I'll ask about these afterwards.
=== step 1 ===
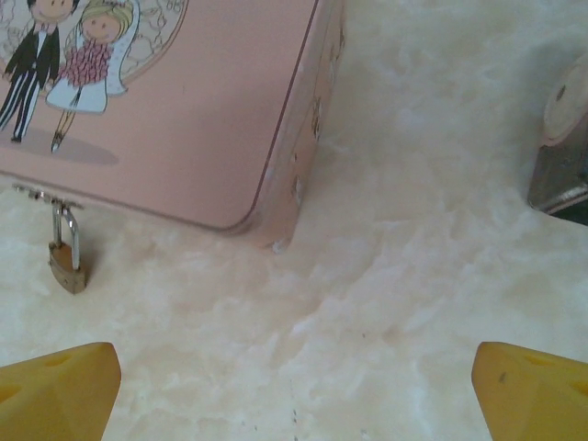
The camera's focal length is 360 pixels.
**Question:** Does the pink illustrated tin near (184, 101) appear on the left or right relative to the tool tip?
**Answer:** Left

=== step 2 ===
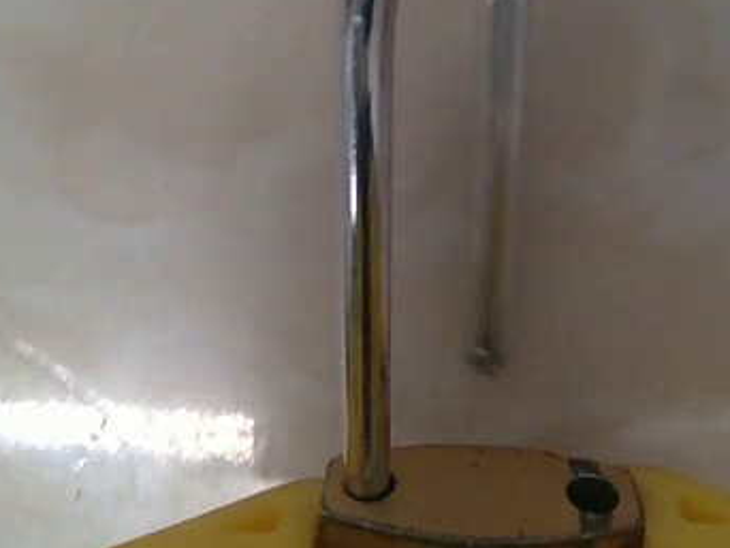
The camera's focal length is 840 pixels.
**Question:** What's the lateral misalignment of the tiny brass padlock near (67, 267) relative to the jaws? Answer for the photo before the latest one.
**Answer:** Left 5.7 in

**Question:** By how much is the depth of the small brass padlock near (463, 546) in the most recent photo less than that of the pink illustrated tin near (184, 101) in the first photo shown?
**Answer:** 3.7 in

